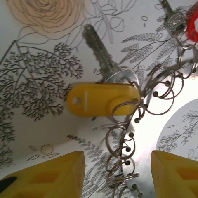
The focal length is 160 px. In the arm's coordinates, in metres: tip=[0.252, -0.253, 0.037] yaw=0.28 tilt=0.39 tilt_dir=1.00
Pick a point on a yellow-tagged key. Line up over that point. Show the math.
Yellow-tagged key: pixel (103, 99)
Going straight down, the gripper lands at: (108, 140)
Offset right in the picture ≈ -0.004 m
Offset up in the picture ≈ 0.031 m
Picture right, in the arm's axes = (cos(yaw), sin(yaw)) = (cos(0.28), sin(0.28)) = (0.961, 0.276)
Picture up, in the arm's axes = (-sin(yaw), cos(yaw)) = (-0.276, 0.961)
Move = offset right × picture right + offset up × picture up = -0.004 × (0.961, 0.276) + 0.031 × (-0.276, 0.961) = (-0.012, 0.029) m
New position = tip + move = (0.252, -0.253) + (-0.012, 0.029) = (0.240, -0.224) m
Distance to move = √((-0.012)² + 0.029²) = 0.031 m
Lined up already (within 0.02 m)? 0.031 ≥ 0.02, so no
